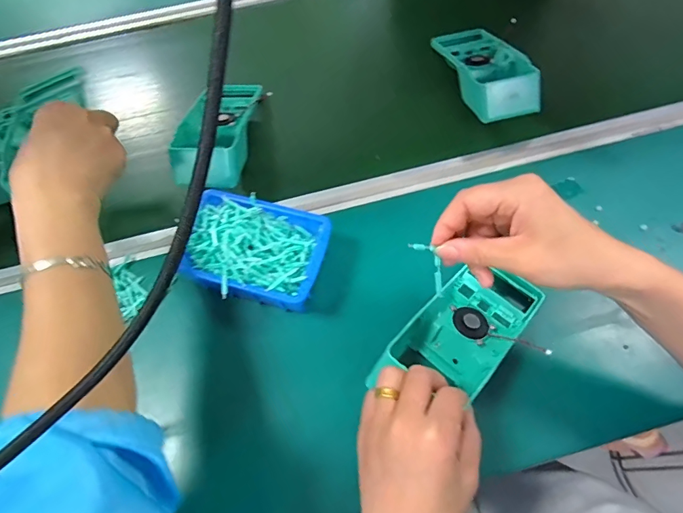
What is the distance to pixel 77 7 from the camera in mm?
838

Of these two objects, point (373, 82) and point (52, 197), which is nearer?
point (52, 197)

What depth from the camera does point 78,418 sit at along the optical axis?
0.229 metres

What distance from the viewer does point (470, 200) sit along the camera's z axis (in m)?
0.307

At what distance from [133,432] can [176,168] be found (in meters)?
0.331

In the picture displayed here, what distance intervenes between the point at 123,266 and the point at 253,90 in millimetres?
284

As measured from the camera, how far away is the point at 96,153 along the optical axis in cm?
33.8

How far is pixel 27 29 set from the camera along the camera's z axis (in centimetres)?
80.1

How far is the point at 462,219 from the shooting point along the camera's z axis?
1.038ft

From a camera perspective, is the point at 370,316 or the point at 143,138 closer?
the point at 370,316

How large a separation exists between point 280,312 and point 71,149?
0.753 feet

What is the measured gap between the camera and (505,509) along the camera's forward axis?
0.475 meters

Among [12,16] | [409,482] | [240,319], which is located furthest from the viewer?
[12,16]

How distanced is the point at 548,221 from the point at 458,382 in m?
0.183

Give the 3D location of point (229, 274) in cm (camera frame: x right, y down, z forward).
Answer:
(-10.6, 1.7, 39.9)

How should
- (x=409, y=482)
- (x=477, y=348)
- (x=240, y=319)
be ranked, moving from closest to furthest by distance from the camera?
(x=409, y=482)
(x=477, y=348)
(x=240, y=319)

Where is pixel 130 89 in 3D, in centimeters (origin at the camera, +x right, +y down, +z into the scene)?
(-34.5, -27.3, 69.5)

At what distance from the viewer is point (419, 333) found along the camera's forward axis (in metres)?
0.412

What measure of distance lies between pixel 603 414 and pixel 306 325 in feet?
0.930

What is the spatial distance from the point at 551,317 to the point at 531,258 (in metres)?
0.171

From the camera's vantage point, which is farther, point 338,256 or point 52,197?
point 338,256

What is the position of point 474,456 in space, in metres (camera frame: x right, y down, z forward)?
(0.098, 0.148, 0.314)

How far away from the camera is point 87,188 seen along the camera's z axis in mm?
325
